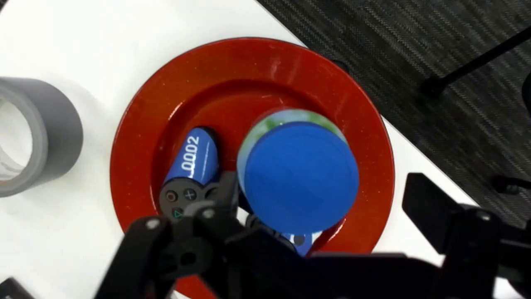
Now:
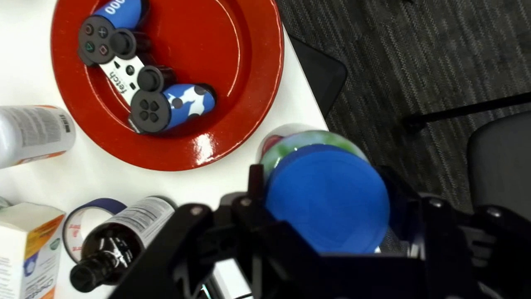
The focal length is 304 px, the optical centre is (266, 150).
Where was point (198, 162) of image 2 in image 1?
hidden
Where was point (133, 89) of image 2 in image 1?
hidden
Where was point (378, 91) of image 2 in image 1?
[385, 71]
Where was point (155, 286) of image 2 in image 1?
on the gripper
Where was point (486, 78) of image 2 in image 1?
[482, 14]
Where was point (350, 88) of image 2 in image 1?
[357, 81]
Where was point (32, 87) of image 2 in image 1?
hidden
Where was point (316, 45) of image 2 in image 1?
hidden
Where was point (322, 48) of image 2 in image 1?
hidden
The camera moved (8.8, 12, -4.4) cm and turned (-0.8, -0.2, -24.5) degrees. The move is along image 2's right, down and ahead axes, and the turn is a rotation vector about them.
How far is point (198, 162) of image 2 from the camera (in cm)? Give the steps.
In image 1: hidden, so can't triangulate
Estimated depth ≈ 33.8 cm
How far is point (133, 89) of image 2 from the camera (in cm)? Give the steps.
In image 1: hidden, so can't triangulate
Estimated depth ≈ 30.9 cm
